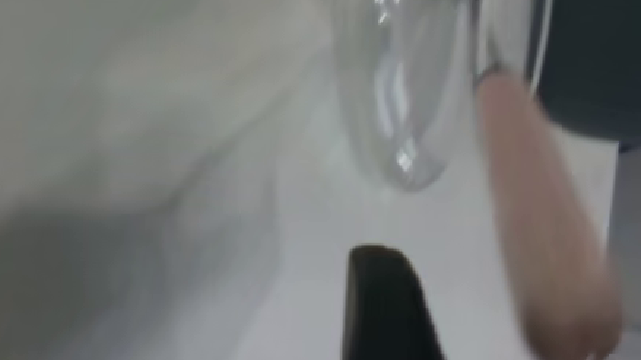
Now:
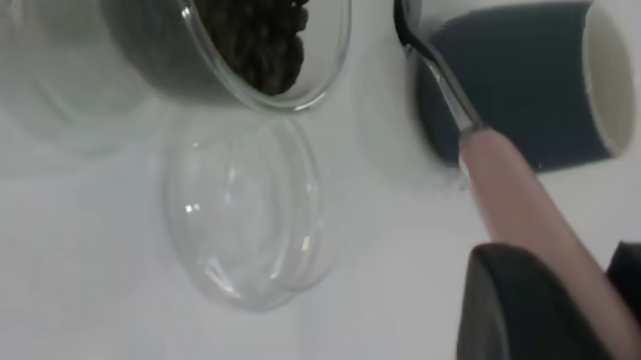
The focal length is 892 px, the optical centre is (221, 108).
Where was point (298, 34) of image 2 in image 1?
out of view
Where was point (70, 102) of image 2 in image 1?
out of view
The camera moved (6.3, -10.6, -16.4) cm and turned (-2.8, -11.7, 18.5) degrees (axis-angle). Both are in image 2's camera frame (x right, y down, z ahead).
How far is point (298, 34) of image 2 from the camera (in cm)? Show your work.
In image 1: out of view, so can't triangulate
Depth by eye ~ 28.3 cm
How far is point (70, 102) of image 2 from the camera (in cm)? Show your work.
In image 1: out of view, so can't triangulate
Depth by eye ~ 30.4 cm
